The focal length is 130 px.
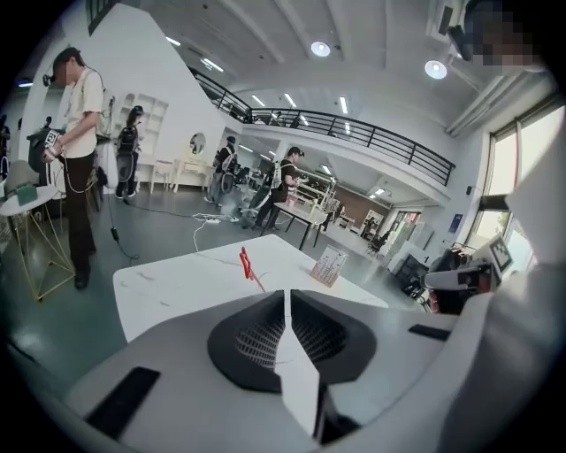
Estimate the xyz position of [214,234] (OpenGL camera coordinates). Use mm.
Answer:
(-1033, -127, -1836)

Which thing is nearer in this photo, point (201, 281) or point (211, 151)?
point (201, 281)

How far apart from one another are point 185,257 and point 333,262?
0.529 m

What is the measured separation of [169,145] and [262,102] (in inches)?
285.79

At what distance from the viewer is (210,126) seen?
2.778 metres

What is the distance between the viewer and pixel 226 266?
0.402 m

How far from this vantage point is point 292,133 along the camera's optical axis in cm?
385.3

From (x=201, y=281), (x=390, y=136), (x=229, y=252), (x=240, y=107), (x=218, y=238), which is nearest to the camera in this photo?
(x=201, y=281)

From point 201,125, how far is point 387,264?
659.6 centimetres

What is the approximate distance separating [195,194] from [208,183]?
2.119 ft

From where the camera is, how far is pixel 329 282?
499mm

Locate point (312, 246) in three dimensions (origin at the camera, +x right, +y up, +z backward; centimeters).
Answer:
(61.8, -46.6, -289.9)

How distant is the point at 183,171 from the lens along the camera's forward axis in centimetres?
255.2

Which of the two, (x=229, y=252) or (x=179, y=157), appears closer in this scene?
(x=229, y=252)

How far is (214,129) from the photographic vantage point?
294.0 centimetres

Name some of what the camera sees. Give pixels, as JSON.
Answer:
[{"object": "star stick", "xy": [248, 266]}]

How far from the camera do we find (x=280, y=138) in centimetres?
419.5

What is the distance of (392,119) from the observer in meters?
2.818
